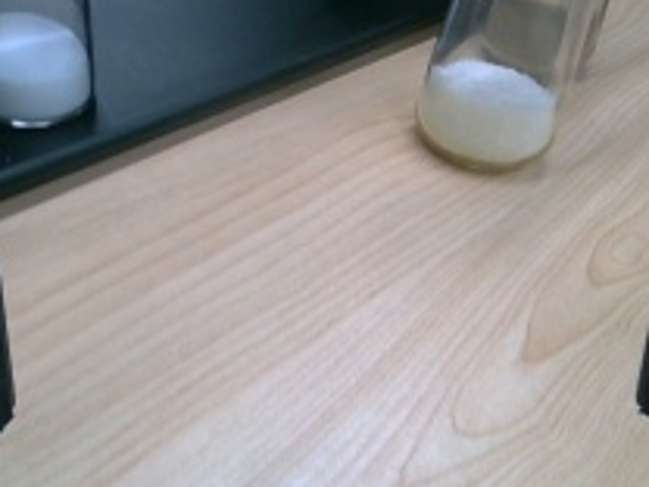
Q1. camera to the spot at pixel 634,135 distance pls
No need to be exact.
A1. 381 millimetres

Q2. Could you check which is nearer to the camera, the spot at pixel 444,354 or the spot at pixel 488,26?
A2. the spot at pixel 444,354

Q3. How far is it from the spot at pixel 397,185 over to the spot at pixel 444,354? No need to be exact.
A3. 98 millimetres

Q4. In terms of distance to the camera, which is greater: the spot at pixel 82,157 or the spot at pixel 129,276?
A4. the spot at pixel 82,157

